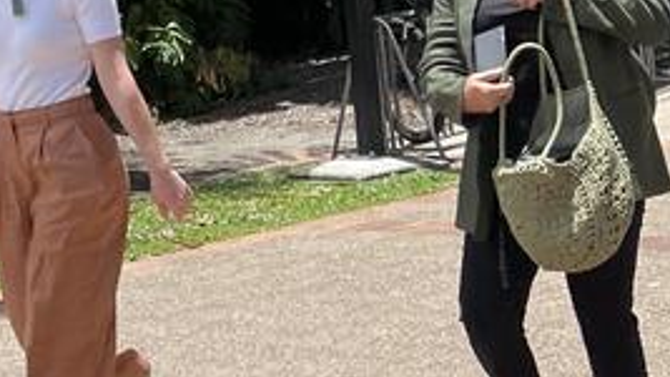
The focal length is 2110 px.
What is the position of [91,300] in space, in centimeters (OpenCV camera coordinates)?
(-65, 30, 564)

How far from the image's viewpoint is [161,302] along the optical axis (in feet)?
29.0

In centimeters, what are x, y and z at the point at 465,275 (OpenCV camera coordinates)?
(32, 21, 524)

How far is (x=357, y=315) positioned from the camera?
26.7 ft

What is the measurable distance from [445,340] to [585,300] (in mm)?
2369

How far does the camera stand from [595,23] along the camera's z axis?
196 inches

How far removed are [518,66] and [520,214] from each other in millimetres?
409

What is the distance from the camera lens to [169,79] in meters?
16.2

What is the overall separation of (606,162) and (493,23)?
1.52 ft

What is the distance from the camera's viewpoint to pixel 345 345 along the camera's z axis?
24.9ft

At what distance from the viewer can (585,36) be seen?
199 inches

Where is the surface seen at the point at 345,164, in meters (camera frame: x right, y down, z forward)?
(0.06, -0.14, 12.36)

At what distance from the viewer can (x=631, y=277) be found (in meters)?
5.20

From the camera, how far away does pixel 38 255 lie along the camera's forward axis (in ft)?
18.3

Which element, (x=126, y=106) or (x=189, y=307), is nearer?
(x=126, y=106)

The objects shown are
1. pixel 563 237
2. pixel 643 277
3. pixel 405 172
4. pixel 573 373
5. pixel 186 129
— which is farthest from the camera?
pixel 186 129

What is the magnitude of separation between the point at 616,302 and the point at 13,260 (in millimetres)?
1636

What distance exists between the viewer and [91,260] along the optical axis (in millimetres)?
5607

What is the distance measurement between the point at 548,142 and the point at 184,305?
3914 millimetres

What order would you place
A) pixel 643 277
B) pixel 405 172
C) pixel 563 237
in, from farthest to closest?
pixel 405 172, pixel 643 277, pixel 563 237

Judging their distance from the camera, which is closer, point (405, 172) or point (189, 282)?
point (189, 282)

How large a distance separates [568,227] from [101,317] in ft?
4.68
